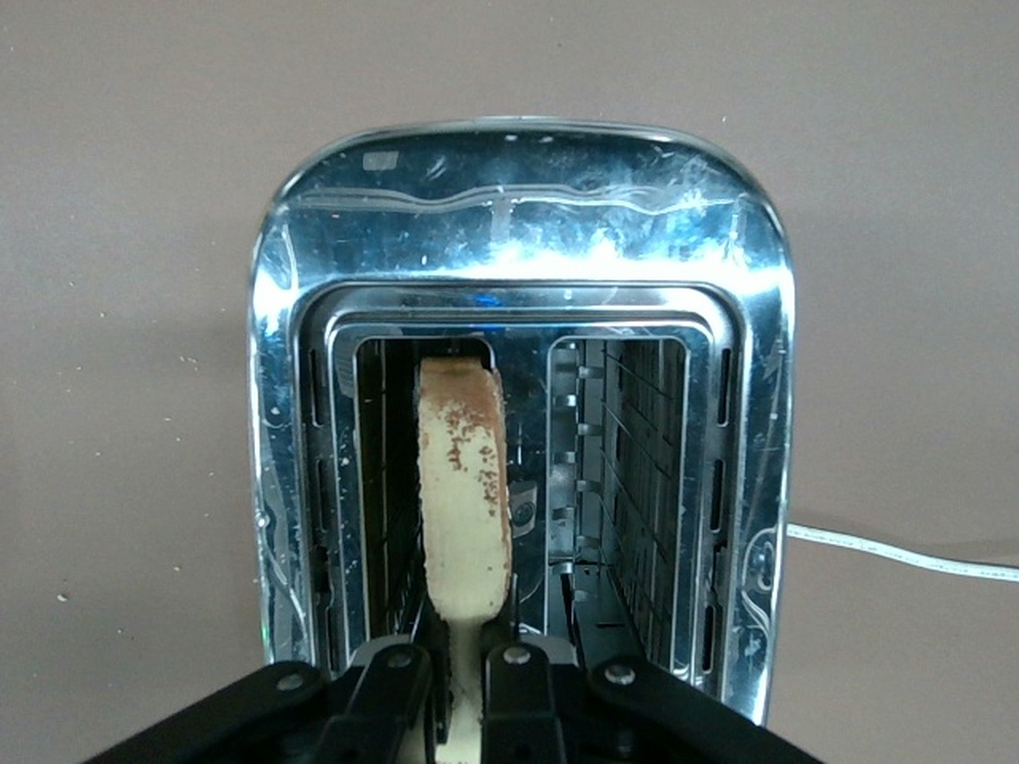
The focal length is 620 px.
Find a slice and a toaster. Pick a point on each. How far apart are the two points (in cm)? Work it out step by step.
Slice: pixel (462, 428), depth ≈ 13.9 cm
Toaster: pixel (602, 261), depth ≈ 15.5 cm
Gap across the image ≈ 5.3 cm
Depth gap = 15.5 − 13.9 = 1.6 cm
Straight-line distance = √(gap across the image² + depth gap²) = √(5.3² + 1.6²) = 5.5 cm
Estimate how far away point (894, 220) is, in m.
0.333
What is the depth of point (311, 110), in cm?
32.3
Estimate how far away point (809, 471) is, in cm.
35.5
